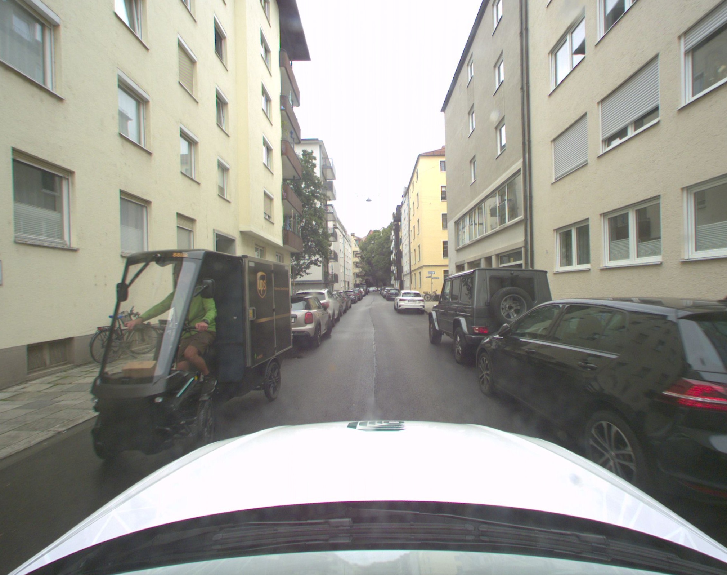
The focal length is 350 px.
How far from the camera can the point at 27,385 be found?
19.2 feet

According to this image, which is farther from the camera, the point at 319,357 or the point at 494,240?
the point at 494,240

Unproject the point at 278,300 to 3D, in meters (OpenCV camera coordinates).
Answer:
(-1.27, 0.19, 5.25)

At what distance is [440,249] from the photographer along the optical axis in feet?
132

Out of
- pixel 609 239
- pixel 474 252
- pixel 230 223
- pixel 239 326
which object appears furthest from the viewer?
pixel 474 252

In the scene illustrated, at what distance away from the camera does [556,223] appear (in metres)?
10.7

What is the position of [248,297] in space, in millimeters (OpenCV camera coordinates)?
(-1420, 130, 4362)

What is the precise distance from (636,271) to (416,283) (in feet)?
128

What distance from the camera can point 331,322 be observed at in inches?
478

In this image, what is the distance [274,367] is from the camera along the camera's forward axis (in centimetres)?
505

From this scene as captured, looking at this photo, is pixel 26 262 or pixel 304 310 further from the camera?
pixel 304 310

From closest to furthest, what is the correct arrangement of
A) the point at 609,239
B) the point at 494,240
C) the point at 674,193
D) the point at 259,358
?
the point at 259,358, the point at 674,193, the point at 609,239, the point at 494,240

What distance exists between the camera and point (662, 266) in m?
6.76

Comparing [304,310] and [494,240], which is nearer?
[304,310]

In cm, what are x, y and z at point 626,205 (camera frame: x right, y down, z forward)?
(592, -181, 772)

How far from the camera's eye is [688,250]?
6289mm

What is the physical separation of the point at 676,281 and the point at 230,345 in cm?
786

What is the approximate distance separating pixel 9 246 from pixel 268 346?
4.73 m

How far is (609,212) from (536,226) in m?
3.60

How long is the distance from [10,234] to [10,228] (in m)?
0.11

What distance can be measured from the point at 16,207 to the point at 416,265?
1689 inches

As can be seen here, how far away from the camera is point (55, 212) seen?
6.88m

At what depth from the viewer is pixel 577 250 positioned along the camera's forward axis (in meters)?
9.83
